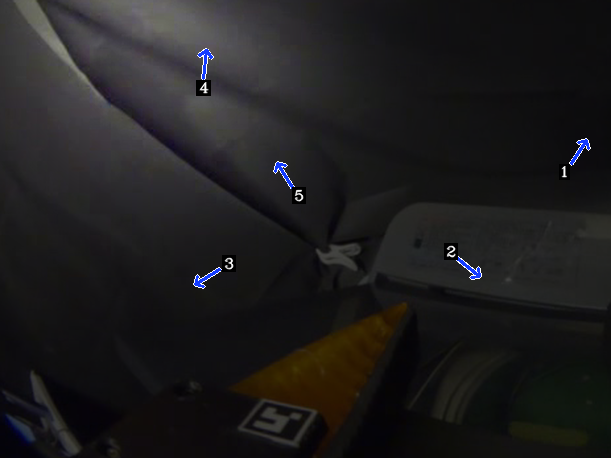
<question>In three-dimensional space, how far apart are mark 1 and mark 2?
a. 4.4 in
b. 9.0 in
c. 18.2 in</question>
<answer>c</answer>
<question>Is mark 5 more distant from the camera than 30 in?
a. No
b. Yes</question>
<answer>b</answer>
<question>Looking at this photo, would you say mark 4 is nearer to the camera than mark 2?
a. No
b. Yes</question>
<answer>a</answer>
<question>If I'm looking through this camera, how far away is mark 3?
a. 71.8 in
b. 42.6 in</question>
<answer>b</answer>
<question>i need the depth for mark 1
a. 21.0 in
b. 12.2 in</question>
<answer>a</answer>
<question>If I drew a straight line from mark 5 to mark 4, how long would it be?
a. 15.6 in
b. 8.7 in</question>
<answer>a</answer>
